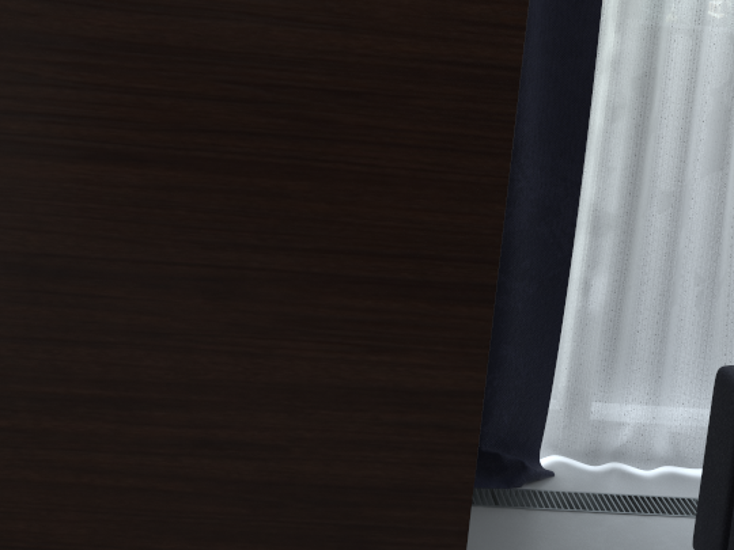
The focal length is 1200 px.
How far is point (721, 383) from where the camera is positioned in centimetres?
290

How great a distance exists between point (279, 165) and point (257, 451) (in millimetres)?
368

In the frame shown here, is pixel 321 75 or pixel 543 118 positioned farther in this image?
pixel 543 118

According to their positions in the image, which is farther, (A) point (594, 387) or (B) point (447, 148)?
(A) point (594, 387)

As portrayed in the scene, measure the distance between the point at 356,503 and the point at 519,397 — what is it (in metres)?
1.83

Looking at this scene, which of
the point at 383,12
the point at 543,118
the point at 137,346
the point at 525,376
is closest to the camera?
the point at 383,12

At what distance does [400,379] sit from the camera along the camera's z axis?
1560 mm

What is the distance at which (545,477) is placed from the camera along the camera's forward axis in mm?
3420

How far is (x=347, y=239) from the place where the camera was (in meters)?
1.50

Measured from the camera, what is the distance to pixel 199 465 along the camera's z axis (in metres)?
1.57

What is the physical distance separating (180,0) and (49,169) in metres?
0.26

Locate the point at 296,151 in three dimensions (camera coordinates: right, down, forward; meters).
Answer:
(-0.09, -0.15, 1.47)

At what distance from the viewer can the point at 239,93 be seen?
144 centimetres

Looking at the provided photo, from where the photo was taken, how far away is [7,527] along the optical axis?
157cm

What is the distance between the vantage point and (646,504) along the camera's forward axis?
335 cm

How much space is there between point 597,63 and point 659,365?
874mm

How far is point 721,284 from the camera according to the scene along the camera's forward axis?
338 centimetres

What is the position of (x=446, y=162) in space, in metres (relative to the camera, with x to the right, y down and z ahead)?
(0.10, -0.14, 1.48)

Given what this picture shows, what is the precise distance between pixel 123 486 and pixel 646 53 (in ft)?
6.82

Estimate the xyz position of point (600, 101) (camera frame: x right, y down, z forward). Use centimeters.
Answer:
(63, -47, 323)

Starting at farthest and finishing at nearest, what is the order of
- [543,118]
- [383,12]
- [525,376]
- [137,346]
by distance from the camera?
[525,376] > [543,118] > [137,346] > [383,12]

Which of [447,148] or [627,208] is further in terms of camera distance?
[627,208]

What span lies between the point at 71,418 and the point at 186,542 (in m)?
0.22
